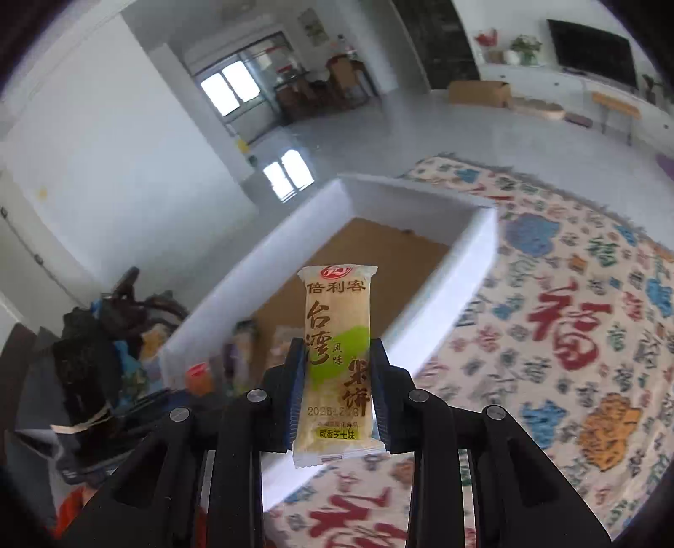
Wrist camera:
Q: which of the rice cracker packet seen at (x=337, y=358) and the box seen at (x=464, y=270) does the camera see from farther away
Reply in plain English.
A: I think the box.
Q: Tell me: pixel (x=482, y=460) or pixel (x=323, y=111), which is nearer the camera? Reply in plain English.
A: It looks like pixel (x=482, y=460) is nearer.
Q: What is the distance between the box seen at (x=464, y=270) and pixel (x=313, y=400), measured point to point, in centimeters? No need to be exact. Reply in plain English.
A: Around 22 cm, point to point.
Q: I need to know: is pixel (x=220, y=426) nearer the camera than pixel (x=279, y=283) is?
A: Yes.
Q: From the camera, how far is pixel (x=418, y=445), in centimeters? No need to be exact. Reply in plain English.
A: Pixel (x=418, y=445) sits about 6 cm away.
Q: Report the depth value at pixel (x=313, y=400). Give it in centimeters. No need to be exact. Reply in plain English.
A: 11 cm, roughly.
